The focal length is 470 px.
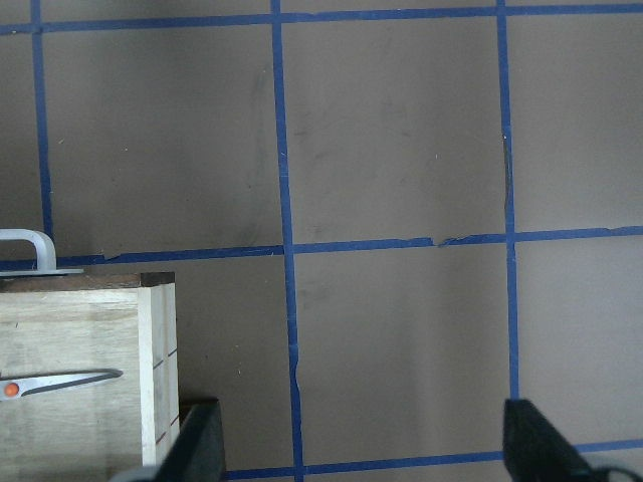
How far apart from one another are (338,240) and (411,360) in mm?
152

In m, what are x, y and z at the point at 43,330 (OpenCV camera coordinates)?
(-0.218, 0.069, 0.363)

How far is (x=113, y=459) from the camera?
1.187 feet

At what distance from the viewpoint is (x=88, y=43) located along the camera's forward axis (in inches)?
18.51

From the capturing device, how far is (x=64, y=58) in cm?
46.9

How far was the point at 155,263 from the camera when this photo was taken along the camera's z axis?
0.483 metres

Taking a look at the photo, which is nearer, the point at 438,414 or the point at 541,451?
the point at 541,451

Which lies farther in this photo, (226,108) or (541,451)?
(226,108)

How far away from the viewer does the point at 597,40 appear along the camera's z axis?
496mm

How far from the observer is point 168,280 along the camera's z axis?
0.363 metres

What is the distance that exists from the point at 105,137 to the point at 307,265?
0.802 feet

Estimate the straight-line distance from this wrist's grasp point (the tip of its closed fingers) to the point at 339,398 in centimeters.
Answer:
35.5

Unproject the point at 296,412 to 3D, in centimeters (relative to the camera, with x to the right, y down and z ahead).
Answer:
(-2.8, 18.0, 49.6)

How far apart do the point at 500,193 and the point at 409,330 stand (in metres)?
0.176

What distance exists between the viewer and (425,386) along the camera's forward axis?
50.2 centimetres

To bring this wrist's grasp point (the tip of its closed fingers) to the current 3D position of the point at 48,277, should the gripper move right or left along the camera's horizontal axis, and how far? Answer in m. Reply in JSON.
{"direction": "left", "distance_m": 0.190}

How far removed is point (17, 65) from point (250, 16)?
24.0 cm

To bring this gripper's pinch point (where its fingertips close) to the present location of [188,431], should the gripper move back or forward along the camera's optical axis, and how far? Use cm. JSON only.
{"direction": "back", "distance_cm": 3.4}

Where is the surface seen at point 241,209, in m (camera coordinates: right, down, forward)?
(-0.084, -0.035, 0.485)

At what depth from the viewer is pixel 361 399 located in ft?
1.638

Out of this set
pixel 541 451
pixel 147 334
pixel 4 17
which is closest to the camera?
pixel 541 451

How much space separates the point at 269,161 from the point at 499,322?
0.301m

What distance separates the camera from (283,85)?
482 mm

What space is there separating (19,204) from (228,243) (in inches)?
8.46

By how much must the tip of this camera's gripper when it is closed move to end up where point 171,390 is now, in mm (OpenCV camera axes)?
(-128, 55, 197)

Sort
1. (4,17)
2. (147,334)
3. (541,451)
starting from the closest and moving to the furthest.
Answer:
1. (541,451)
2. (147,334)
3. (4,17)

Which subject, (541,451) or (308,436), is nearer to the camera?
(541,451)
